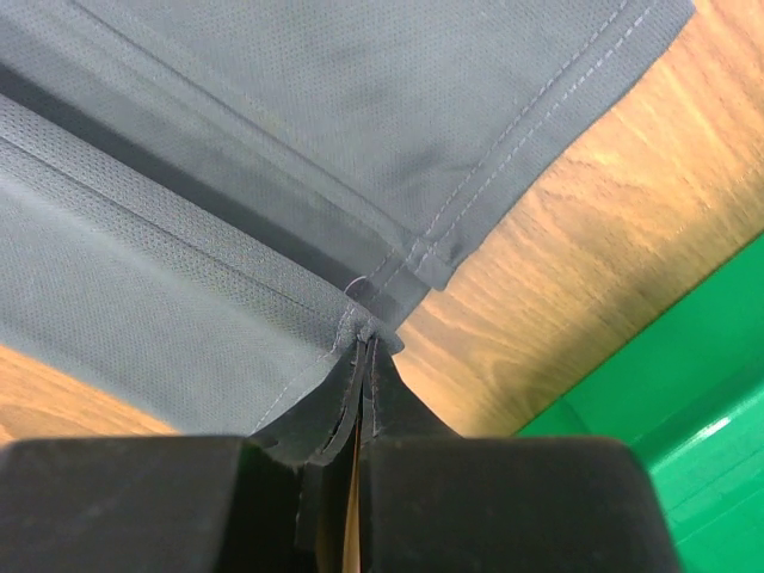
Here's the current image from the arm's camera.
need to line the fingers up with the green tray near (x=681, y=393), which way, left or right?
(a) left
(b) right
(b)

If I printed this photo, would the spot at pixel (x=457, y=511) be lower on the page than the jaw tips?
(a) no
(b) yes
(b)

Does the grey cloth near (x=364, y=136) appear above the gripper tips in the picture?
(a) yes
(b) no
(a)

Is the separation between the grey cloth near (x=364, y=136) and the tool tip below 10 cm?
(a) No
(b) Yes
(b)

